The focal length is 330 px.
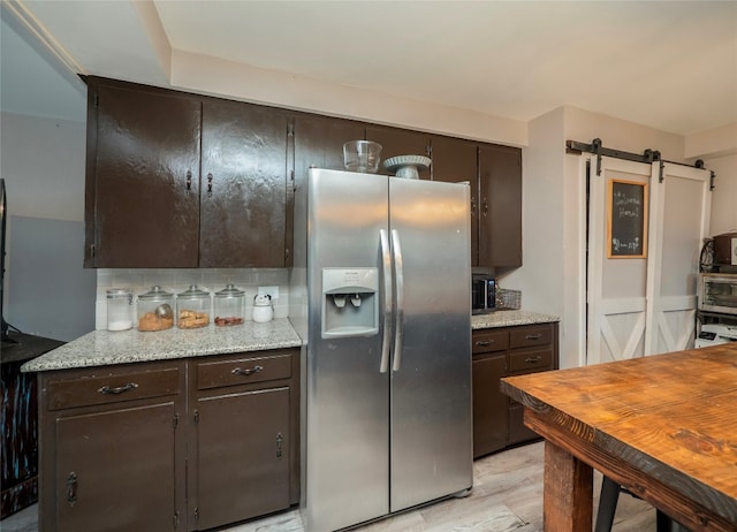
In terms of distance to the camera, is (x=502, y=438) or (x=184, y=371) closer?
(x=184, y=371)

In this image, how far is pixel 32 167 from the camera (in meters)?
2.56

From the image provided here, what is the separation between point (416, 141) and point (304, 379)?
189 centimetres

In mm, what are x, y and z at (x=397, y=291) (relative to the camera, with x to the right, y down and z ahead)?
(152, 134, 1689)

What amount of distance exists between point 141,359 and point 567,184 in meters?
3.00

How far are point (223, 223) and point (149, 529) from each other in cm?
159

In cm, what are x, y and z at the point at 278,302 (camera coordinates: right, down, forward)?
(-67, 27, 242)

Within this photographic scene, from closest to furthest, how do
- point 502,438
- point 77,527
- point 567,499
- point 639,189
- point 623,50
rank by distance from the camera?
point 567,499, point 77,527, point 623,50, point 502,438, point 639,189

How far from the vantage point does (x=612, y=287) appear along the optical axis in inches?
106

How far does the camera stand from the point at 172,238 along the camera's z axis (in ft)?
6.36

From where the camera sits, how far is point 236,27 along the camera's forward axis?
1698mm

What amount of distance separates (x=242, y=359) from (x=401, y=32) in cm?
192

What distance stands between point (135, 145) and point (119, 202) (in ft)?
1.10

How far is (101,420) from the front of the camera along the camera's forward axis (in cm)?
148

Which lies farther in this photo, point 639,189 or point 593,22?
point 639,189

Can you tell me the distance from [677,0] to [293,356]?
254 centimetres

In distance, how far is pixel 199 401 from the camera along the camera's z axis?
162 cm

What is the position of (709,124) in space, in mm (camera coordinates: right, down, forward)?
(3026, -1250, 2889)

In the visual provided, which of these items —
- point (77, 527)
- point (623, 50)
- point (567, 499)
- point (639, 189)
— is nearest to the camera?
point (567, 499)

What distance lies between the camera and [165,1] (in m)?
1.52

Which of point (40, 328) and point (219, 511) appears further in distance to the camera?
point (40, 328)

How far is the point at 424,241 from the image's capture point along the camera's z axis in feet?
5.90

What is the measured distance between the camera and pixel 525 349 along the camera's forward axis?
2.42m
